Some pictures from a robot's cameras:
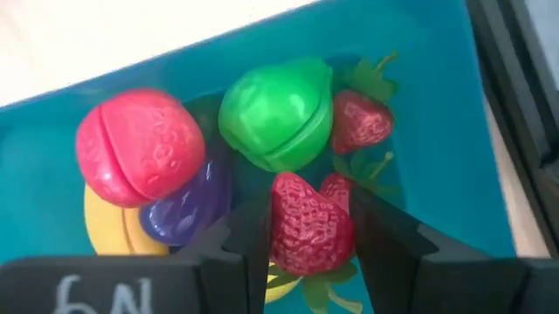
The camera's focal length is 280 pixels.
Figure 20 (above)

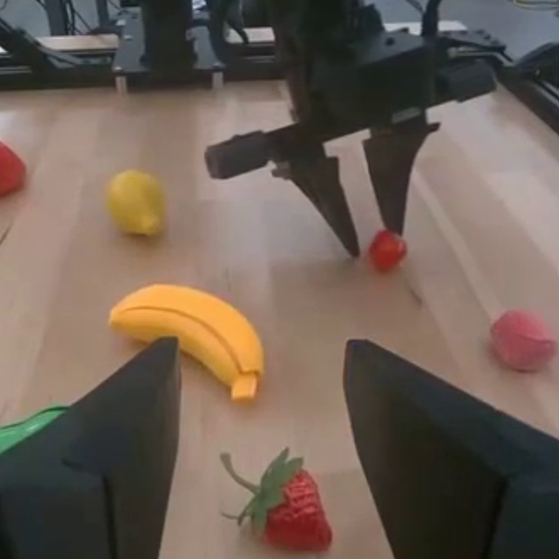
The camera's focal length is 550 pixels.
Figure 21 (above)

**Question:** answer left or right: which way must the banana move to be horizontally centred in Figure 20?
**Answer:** Right

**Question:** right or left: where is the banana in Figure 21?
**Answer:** Left

